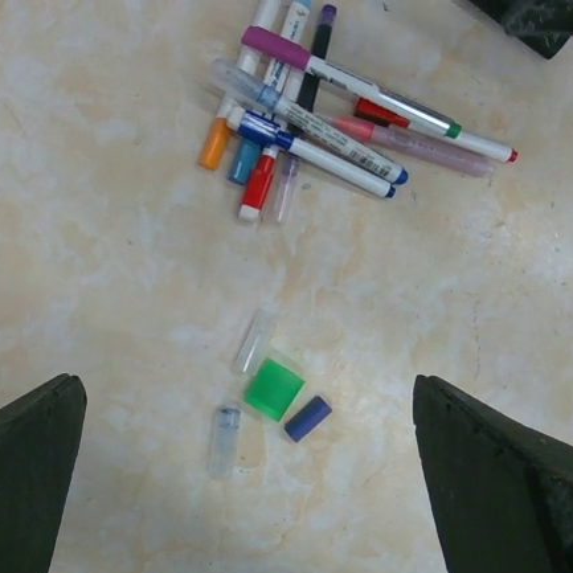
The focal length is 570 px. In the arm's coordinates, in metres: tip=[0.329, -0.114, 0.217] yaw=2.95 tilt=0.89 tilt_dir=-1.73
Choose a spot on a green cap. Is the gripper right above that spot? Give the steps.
Green cap: at (273, 389)
Spot straight below the gripper: (259, 357)
Offset right in the picture ≈ 0.008 m
Offset up in the picture ≈ -0.019 m
Picture right, in the arm's axes = (cos(yaw), sin(yaw)) = (cos(2.95), sin(2.95)) = (-0.982, 0.190)
Picture up, in the arm's axes = (-sin(yaw), cos(yaw)) = (-0.190, -0.982)
Move = offset right * picture right + offset up * picture up = 0.008 * (-0.982, 0.190) + (-0.019) * (-0.190, -0.982) = (-0.004, 0.020) m
Target = tip + move = (0.329, -0.114) + (-0.004, 0.020) = (0.325, -0.094) m
Length of the move = sqrt((-0.004)^2 + 0.020^2) = 0.02040 m
Lined up (within 0.02 m)? 0.02040 >= 0.02, so no
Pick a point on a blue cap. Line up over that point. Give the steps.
Blue cap: at (308, 417)
Spot straight below the gripper: (259, 357)
Offset right in the picture ≈ 0.029 m
Offset up in the picture ≈ -0.036 m
Picture right, in the arm's axes = (cos(yaw), sin(yaw)) = (cos(2.95), sin(2.95)) = (-0.982, 0.190)
Picture up, in the arm's axes = (-sin(yaw), cos(yaw)) = (-0.190, -0.982)
Move = offset right * picture right + offset up * picture up = 0.029 * (-0.982, 0.190) + (-0.036) * (-0.190, -0.982) = (-0.022, 0.041) m
Target = tip + move = (0.329, -0.114) + (-0.022, 0.041) = (0.307, -0.073) m
Length of the move = sqrt((-0.022)^2 + 0.041^2) = 0.047 m
Lined up before moving (within 0.02 m)? 0.047 >= 0.02, so no
